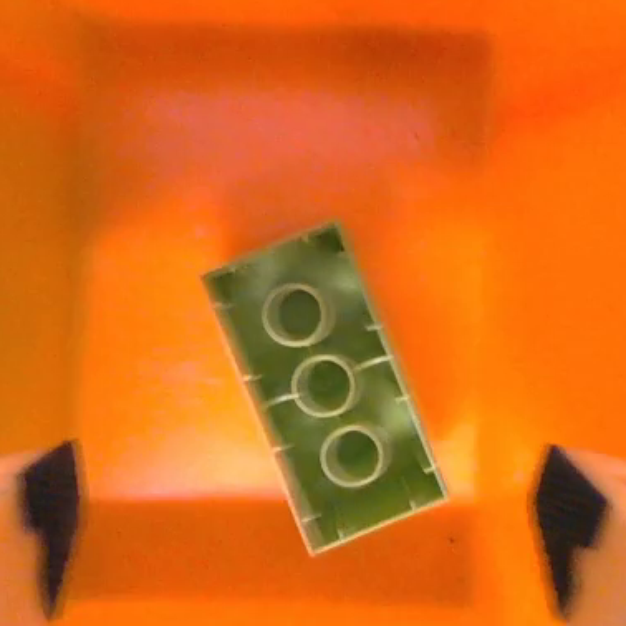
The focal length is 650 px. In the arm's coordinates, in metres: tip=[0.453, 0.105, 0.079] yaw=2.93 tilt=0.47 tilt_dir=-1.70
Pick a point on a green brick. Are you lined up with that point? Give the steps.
Green brick: at (307, 337)
Where the gripper would land: (312, 415)
Error right in the picture: about -0.001 m
Error up in the picture: about 0.015 m
Picture right, in the arm's axes = (cos(yaw), sin(yaw)) = (cos(2.93), sin(2.93)) = (-0.978, 0.210)
Picture up, in the arm's axes = (-sin(yaw), cos(yaw)) = (-0.210, -0.978)
Move = error right * picture right + error up * picture up = -0.001 * (-0.978, 0.210) + 0.015 * (-0.210, -0.978) = (-0.002, -0.015) m
Target = tip + move = (0.453, 0.105) + (-0.002, -0.015) = (0.451, 0.090) m
Length of the move = sqrt((-0.002)^2 + (-0.015)^2) = 0.015 m
Lined up (within 0.02 m)? 0.015 < 0.02, so yes
